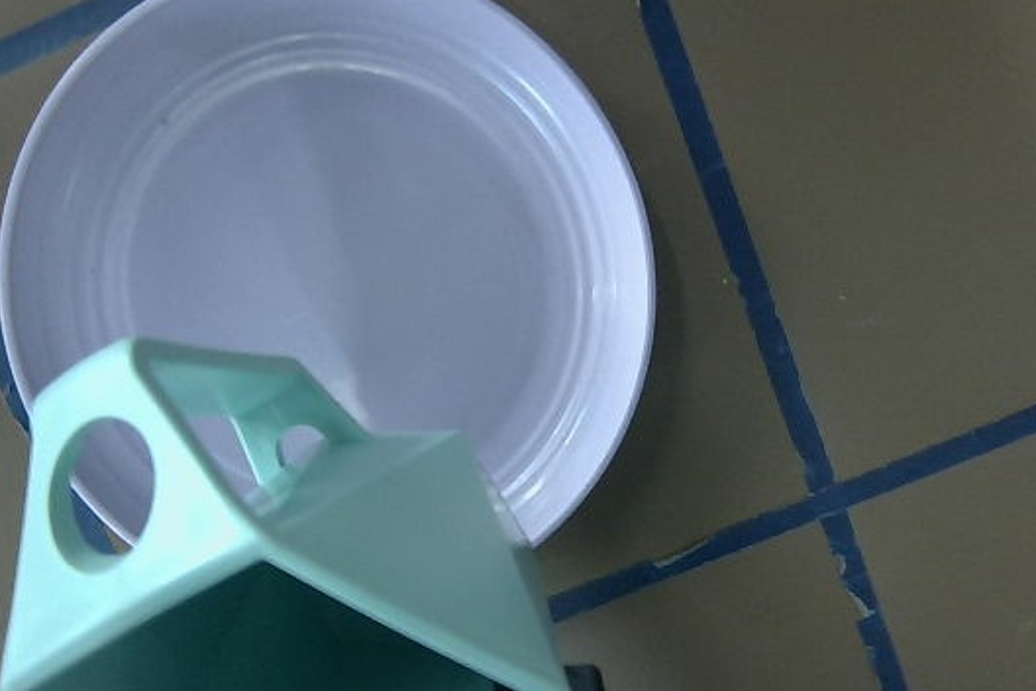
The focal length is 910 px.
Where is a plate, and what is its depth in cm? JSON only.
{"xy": [318, 158], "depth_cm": 29.2}
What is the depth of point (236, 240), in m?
0.297
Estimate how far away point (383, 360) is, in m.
0.305
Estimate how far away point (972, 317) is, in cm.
30.8
